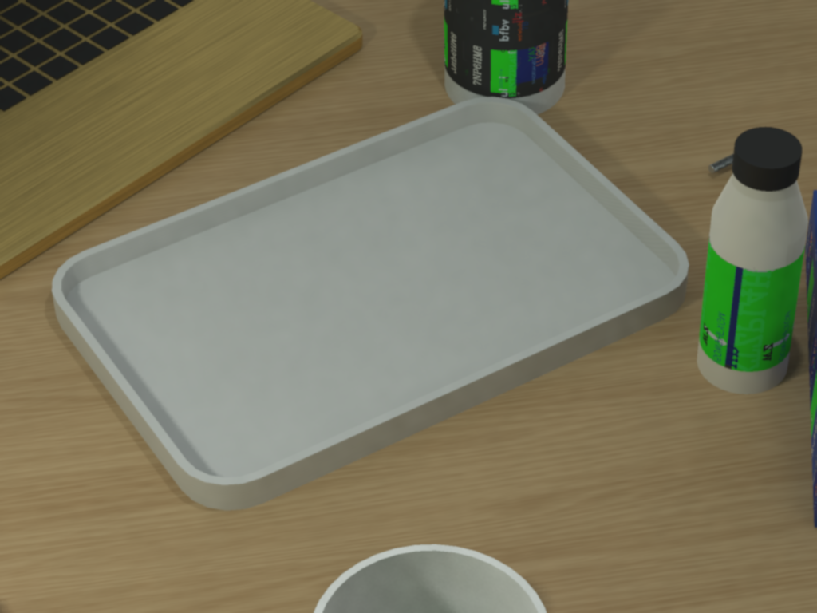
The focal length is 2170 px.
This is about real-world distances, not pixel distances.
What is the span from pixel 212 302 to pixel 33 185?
13.0 cm

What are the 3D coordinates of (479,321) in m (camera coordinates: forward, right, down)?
(1.077, 0.035, 0.007)

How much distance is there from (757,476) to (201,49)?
0.426 metres

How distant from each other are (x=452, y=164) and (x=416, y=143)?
2.5 cm

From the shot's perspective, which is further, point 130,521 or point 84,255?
point 84,255

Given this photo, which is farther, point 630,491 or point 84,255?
point 84,255

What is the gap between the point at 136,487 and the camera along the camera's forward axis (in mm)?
1003

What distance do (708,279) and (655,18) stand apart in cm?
30.0

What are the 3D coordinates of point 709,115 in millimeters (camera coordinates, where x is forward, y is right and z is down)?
(1201, 166, -106)

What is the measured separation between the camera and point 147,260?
3.658 ft

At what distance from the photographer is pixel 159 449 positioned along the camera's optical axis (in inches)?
39.71

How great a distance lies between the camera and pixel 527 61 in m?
1.176

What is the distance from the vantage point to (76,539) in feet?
3.216

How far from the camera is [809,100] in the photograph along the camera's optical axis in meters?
1.210

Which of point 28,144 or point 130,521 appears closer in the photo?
point 130,521

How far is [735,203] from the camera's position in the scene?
977 millimetres

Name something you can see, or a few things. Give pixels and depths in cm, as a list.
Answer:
- bottle (754,265): 98.6 cm

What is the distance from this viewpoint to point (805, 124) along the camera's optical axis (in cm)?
119.4
